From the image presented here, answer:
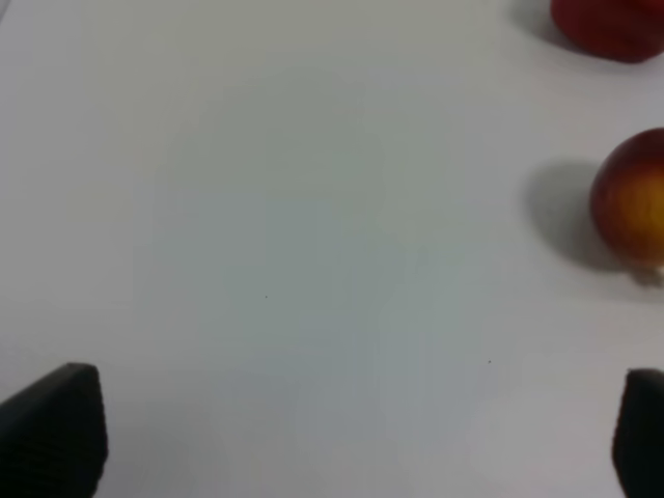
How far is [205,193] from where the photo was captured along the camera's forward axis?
41.8cm

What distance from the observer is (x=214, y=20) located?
0.51 metres

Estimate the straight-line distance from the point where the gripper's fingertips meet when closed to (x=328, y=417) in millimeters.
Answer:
224

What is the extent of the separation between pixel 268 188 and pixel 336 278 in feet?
0.27

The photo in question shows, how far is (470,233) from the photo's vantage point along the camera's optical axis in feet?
1.32

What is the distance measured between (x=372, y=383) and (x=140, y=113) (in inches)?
10.15

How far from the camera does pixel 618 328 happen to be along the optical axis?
369 mm

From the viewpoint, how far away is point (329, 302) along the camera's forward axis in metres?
0.38

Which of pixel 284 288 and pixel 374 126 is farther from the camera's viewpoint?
pixel 374 126

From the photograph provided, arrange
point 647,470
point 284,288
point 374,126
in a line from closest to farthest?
point 647,470, point 284,288, point 374,126

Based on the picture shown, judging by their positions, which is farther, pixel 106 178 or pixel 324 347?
pixel 106 178

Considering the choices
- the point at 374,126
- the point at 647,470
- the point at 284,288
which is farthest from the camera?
the point at 374,126

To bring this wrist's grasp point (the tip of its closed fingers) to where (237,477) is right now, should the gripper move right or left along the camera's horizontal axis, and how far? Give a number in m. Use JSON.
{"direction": "left", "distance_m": 0.055}

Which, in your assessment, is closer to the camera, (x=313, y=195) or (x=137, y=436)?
(x=137, y=436)

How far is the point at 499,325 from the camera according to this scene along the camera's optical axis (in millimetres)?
369

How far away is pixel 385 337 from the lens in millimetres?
364

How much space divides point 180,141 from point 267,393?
195 millimetres

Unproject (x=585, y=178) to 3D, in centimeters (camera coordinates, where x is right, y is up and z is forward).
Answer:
(16.7, 5.0, 42.7)

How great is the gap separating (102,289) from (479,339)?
225 mm

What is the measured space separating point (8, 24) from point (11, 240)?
0.678 feet

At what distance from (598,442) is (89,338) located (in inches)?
11.21

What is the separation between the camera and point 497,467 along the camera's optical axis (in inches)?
12.86

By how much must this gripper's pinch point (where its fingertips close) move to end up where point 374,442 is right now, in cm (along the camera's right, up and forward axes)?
(1.6, -7.0, 20.9)

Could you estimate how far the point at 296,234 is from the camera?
15.81 inches

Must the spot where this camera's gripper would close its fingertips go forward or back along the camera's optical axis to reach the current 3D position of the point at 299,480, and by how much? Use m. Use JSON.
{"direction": "forward", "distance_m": 0.199}

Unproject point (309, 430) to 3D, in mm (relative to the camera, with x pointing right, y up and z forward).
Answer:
(-15, -94, 336)

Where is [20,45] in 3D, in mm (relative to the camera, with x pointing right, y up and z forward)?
(-243, 159, 486)
